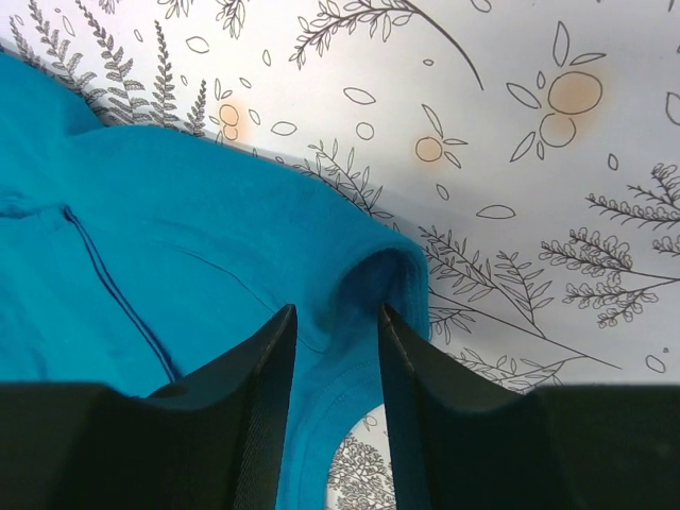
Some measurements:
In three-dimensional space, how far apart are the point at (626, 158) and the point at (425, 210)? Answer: 58 millimeters
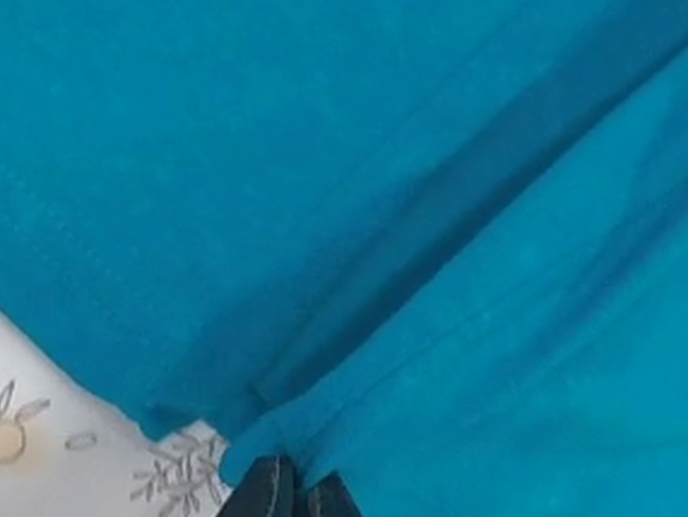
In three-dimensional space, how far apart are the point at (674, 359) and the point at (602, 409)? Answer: 18 millimeters
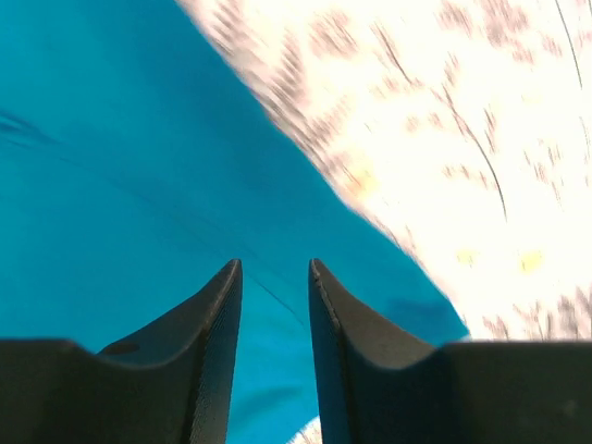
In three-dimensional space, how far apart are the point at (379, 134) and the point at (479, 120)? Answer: 52 millimeters
